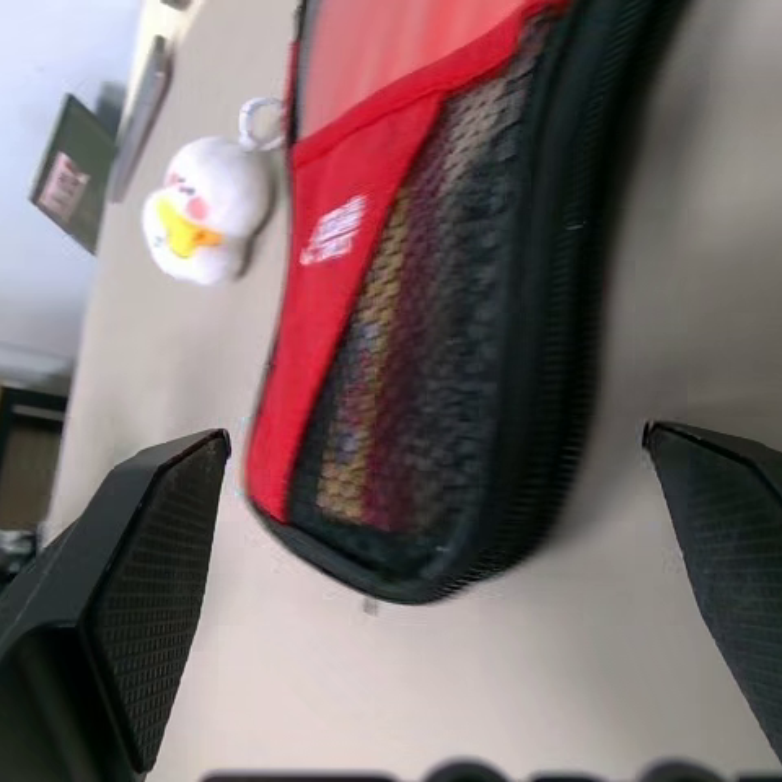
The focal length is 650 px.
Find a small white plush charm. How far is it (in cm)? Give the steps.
Pixel: (202, 219)
Edges: (176, 278), (252, 101)
Span in the image = sqrt((252 - 176)^2 + (278 - 101)^2) = 193 px
True span ≈ 8.9 cm
Distance from the camera = focal length * true span / span in the image = 650 * 8.9 / 193 = 30.0 cm
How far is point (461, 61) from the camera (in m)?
0.140
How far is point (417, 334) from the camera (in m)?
0.140
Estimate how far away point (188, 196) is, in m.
0.277
